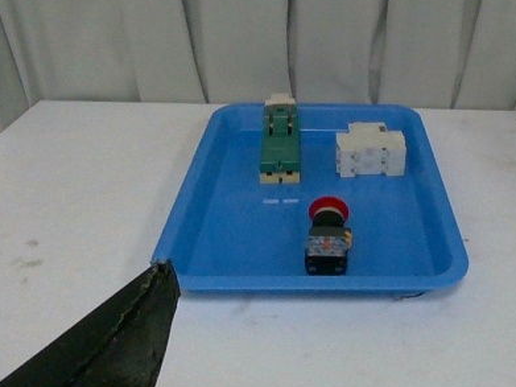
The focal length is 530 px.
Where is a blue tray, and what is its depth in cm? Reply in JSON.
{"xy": [234, 234], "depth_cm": 51.0}
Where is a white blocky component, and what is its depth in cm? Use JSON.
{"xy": [368, 149], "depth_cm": 59.0}
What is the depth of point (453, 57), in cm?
68.6
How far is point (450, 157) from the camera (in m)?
0.641
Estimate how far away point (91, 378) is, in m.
0.072
